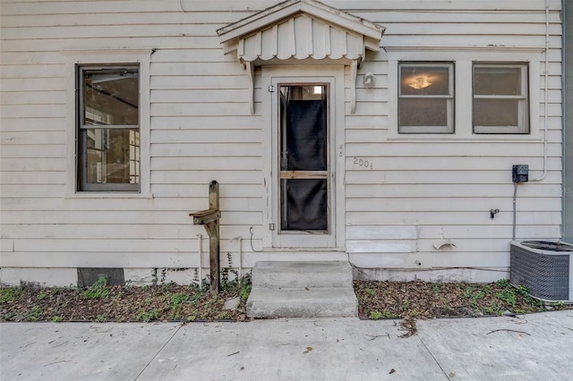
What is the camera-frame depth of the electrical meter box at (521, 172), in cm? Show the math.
Edges: (520, 164), (520, 183)
Physical size across the view ≈ 20.9 cm
Size in the image = 183 - 164 = 19 px
Focal length ≈ 290 px
Depth = focal length × physical size / size in the image = 290 × 20.9 / 19 = 319.0 cm
